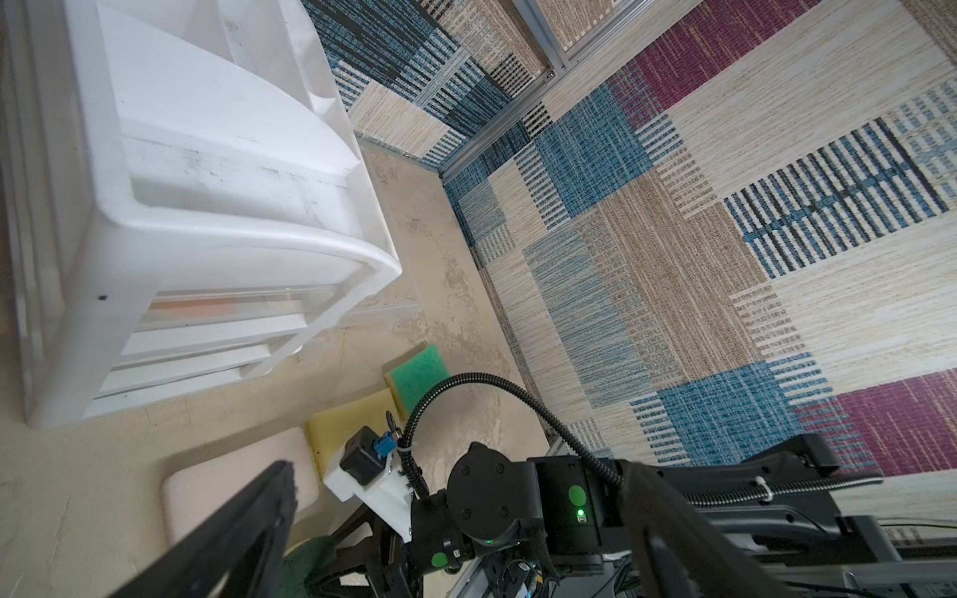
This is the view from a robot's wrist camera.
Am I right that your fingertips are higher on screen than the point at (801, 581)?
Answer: Yes.
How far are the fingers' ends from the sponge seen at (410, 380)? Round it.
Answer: Roughly 42 centimeters.
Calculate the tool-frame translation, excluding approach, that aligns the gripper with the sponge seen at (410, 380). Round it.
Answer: 8 centimeters left and 25 centimeters down.
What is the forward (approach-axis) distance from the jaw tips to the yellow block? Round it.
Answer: Roughly 21 centimeters.
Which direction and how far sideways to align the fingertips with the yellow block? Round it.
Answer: 15 centimeters left.
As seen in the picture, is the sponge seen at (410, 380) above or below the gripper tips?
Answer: Above.
